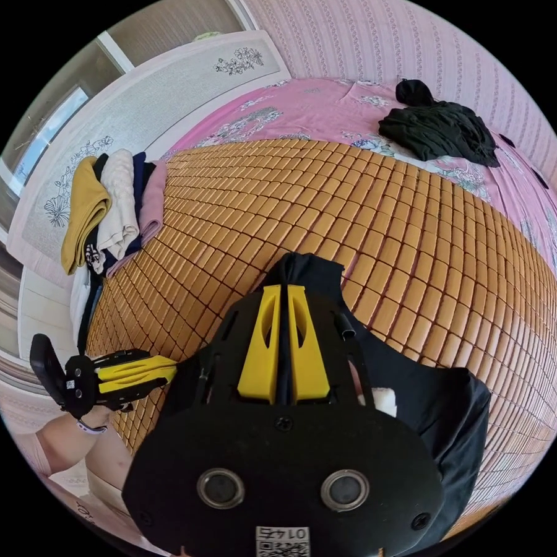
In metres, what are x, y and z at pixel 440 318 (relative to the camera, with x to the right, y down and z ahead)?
(0.189, 0.044, 0.146)

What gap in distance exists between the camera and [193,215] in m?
0.33

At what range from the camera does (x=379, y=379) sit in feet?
0.47

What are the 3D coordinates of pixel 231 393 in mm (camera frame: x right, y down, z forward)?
(-18, 42, 55)

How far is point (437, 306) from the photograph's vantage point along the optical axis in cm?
15.2

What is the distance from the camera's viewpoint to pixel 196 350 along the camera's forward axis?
21.5 centimetres

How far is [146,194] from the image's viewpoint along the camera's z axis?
0.35 m

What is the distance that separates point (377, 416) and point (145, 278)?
1.383 feet

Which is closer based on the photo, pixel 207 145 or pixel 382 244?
pixel 382 244

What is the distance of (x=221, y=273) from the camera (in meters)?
0.25

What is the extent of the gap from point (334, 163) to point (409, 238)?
194 millimetres

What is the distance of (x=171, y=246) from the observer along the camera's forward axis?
0.32 metres

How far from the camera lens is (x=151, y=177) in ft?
1.24

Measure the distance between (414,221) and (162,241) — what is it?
473 millimetres

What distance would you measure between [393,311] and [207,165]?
546mm

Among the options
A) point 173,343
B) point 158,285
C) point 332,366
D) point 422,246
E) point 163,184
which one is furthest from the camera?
point 163,184

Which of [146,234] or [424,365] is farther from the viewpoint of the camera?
[146,234]

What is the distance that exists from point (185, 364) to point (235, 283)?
0.446 feet

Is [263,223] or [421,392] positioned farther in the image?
[263,223]

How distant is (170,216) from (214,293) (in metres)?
0.27

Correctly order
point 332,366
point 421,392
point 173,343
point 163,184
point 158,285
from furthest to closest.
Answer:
1. point 163,184
2. point 158,285
3. point 173,343
4. point 421,392
5. point 332,366

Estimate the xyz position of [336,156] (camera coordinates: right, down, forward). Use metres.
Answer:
(0.110, -0.236, 0.280)

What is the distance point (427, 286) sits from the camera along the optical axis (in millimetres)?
165
